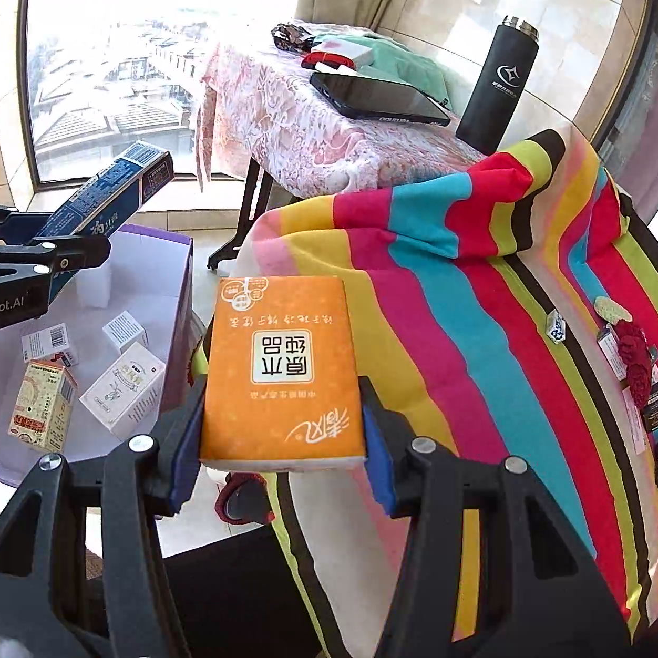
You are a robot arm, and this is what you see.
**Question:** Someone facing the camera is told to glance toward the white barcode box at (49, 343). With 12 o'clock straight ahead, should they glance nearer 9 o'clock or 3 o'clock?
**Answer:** 3 o'clock

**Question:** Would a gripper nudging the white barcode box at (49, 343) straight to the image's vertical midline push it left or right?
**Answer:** right

